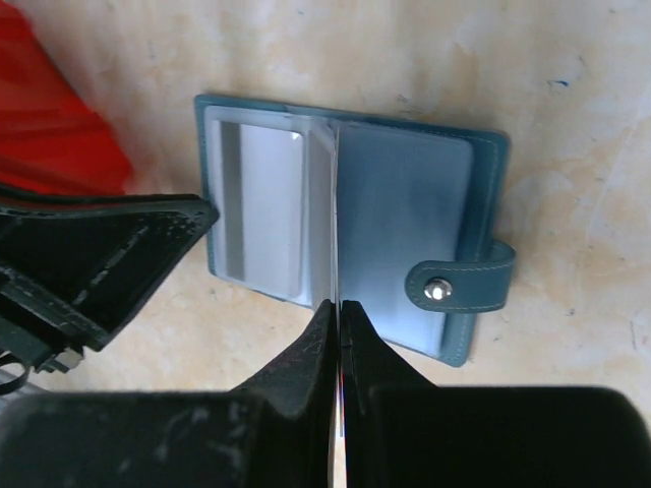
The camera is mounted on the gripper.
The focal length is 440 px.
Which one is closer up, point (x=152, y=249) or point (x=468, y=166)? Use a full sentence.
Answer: Depth-wise, of point (x=152, y=249) and point (x=468, y=166), the nearer is point (x=468, y=166).
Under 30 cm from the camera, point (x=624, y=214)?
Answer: yep
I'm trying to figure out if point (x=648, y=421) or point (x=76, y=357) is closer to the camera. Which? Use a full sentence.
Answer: Depth-wise, of point (x=648, y=421) and point (x=76, y=357), the nearer is point (x=648, y=421).
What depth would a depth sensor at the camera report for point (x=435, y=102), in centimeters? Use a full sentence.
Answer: Point (x=435, y=102) sits 16.8 cm from the camera.
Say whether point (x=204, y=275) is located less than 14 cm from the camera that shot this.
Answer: nope
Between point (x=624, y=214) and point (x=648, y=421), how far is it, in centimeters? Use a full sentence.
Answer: Taking depth into account, point (x=648, y=421) and point (x=624, y=214) are 8.4 cm apart.
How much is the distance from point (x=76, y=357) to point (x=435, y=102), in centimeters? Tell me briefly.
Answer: Straight-line distance, point (x=76, y=357) to point (x=435, y=102): 18.6 cm.
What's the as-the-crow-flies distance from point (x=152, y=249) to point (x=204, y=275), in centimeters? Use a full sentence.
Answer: The straight-line distance between point (x=152, y=249) and point (x=204, y=275) is 6.5 cm.
